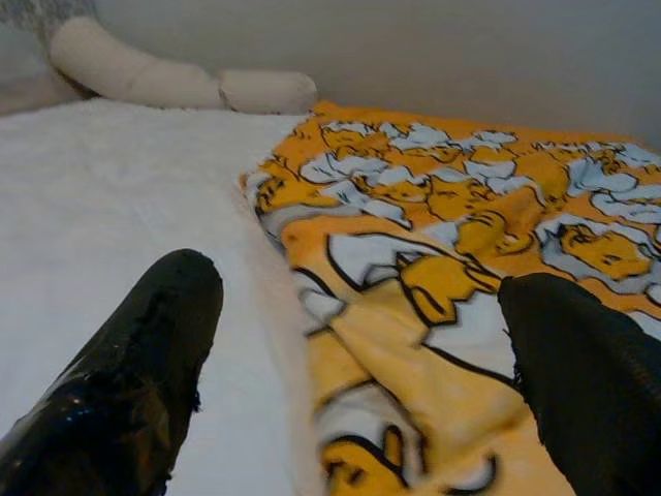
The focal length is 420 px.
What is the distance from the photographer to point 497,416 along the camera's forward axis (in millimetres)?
240

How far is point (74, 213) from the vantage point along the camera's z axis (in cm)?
58.0

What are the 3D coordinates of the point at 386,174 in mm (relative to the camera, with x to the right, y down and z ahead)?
(101, -121, 722)

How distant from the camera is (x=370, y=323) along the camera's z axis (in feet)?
1.002

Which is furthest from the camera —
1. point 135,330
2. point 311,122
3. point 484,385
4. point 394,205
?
point 311,122

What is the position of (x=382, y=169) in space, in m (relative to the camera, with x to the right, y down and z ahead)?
(0.096, -0.131, 0.738)

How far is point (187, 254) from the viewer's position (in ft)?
0.309

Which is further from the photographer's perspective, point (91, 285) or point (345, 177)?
point (345, 177)

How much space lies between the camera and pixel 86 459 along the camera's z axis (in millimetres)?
54

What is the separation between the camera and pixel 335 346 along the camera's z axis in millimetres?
306

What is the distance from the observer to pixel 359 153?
0.832 metres

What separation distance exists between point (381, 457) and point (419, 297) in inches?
4.82

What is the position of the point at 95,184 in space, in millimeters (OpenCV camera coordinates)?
(-364, -96, 670)

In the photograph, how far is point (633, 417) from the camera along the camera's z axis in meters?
0.062

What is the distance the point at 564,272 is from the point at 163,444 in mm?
502

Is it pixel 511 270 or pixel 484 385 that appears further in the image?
pixel 511 270

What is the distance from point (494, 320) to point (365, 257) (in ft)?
0.369

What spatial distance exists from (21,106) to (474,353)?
1221 mm

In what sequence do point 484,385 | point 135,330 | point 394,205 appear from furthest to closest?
point 394,205
point 484,385
point 135,330

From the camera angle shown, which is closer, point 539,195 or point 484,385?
point 484,385

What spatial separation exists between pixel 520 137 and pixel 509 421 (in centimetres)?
90.1

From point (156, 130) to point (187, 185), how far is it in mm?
346

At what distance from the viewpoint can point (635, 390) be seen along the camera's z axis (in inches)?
2.43
